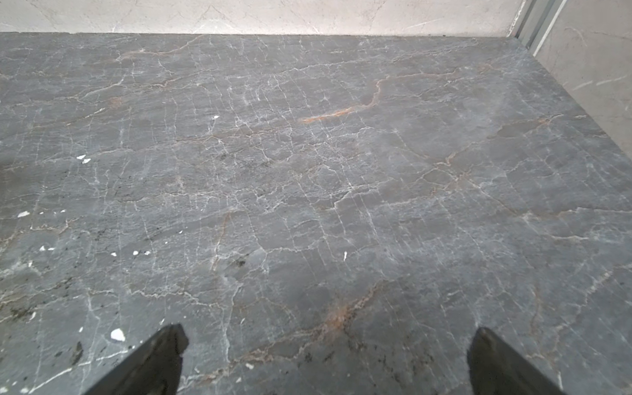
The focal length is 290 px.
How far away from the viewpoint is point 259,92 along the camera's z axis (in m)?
0.300

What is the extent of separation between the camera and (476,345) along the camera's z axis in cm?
9.2

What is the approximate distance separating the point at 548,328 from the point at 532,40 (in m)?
0.376

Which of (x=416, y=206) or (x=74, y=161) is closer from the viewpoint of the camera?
(x=416, y=206)

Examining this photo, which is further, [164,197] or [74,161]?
[74,161]

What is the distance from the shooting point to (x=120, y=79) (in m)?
0.311

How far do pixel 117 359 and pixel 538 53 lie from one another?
52.3 cm

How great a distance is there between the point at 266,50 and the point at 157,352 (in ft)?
1.096

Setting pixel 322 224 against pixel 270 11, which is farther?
pixel 270 11

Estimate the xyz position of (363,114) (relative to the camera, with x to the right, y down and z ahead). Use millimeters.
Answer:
(47, -76, 279)

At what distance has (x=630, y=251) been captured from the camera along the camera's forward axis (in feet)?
0.645

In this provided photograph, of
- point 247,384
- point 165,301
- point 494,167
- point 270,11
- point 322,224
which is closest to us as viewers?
point 247,384

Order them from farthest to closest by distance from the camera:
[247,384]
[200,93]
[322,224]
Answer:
1. [200,93]
2. [322,224]
3. [247,384]

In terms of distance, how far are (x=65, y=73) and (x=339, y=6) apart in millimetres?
323

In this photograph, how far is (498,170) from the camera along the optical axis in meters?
0.238

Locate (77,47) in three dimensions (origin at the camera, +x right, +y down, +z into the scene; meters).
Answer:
(-0.282, -0.168, 0.347)

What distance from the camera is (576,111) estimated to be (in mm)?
283

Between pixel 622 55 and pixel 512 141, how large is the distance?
0.604 feet

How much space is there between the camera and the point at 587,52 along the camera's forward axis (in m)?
0.322

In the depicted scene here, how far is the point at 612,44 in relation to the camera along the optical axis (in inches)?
11.84

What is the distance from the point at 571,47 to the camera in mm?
337

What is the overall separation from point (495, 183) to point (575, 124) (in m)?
0.129

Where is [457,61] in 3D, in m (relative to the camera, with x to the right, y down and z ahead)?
(0.173, -0.157, 0.339)
